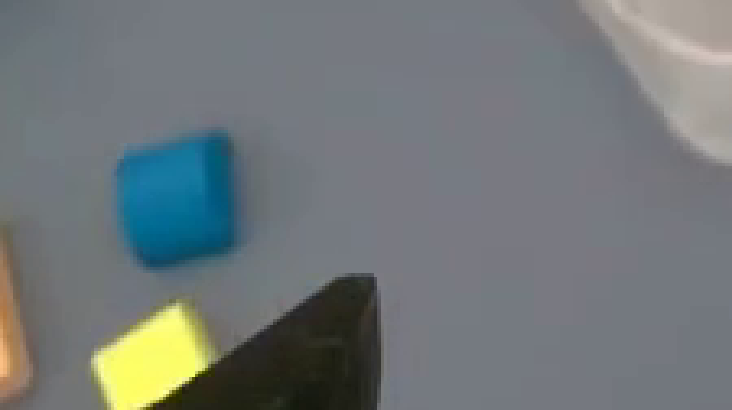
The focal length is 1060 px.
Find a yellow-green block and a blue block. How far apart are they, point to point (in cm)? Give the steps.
Yellow-green block: at (161, 356), depth ≈ 29.6 cm
Blue block: at (174, 177), depth ≈ 30.8 cm
Offset across the image ≈ 5.0 cm
Depth offset = 30.8 − 29.6 = 1.2 cm
Straight-line distance = √(offset across the image² + depth offset²) = √(5.0² + 1.2²) = 5.1 cm
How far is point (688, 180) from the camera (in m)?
0.297
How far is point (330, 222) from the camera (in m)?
0.315
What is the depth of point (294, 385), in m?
0.077
